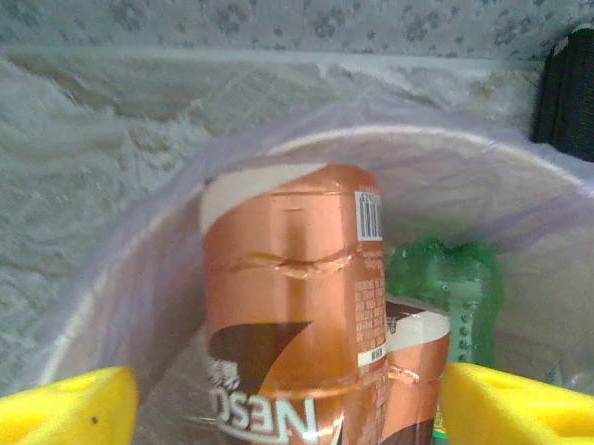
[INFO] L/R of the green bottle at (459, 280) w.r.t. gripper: right
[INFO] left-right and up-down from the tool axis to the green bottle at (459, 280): right by 8.9 cm, then down by 3.3 cm
